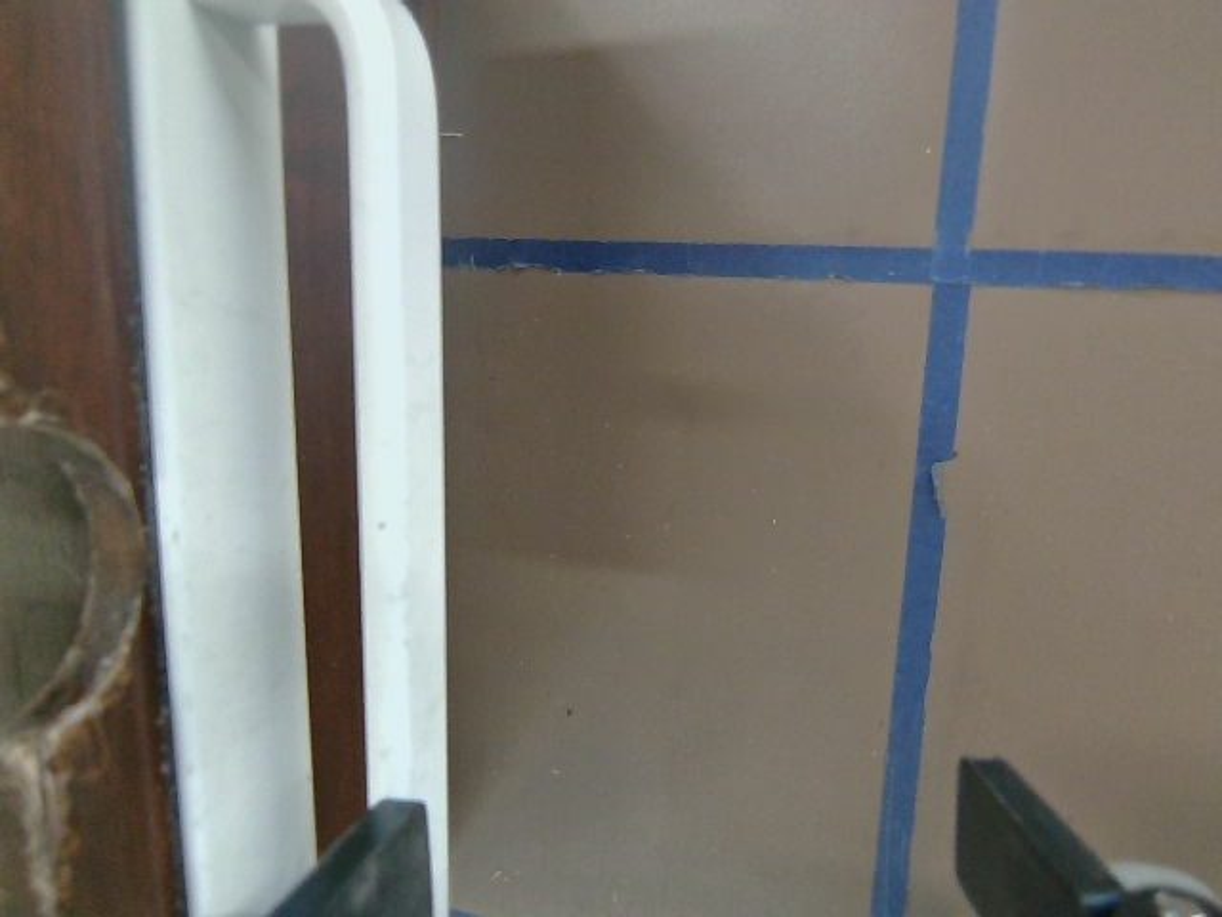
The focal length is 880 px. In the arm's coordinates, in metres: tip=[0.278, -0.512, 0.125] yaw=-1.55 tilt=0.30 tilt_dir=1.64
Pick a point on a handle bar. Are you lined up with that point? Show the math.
Handle bar: pixel (392, 383)
Where the gripper would land: (769, 606)
Gap right in the image ≈ -0.043 m
Gap up in the image ≈ 0.073 m
Image right, in the arm's axes = (cos(yaw), sin(yaw)) = (cos(-1.55), sin(-1.55)) = (0.021, -1.000)
Image up, in the arm's axes = (-sin(yaw), cos(yaw)) = (1.000, 0.021)
Move = gap right · image right + gap up · image up = -0.043 · (0.021, -1.000) + 0.073 · (1.000, 0.021) = (0.072, 0.045) m
Target = tip + move = (0.278, -0.512) + (0.072, 0.045) = (0.350, -0.467) m
Distance to move = √(0.072² + 0.045²) = 0.085 m
Lined up (within 0.02 m)? 0.085 ≥ 0.02, so no
